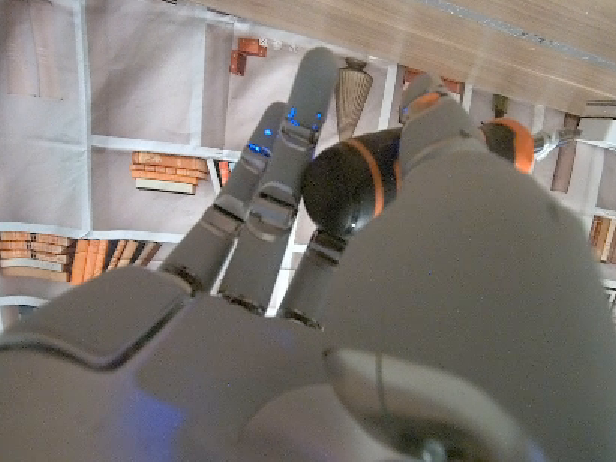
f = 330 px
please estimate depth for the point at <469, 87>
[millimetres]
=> 671 millimetres
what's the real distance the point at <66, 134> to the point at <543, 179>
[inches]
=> 37.4 inches
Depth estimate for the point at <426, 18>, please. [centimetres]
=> 40.2 centimetres
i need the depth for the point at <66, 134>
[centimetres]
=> 56.6 centimetres
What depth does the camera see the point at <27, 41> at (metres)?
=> 0.516 metres
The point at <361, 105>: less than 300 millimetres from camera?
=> nope
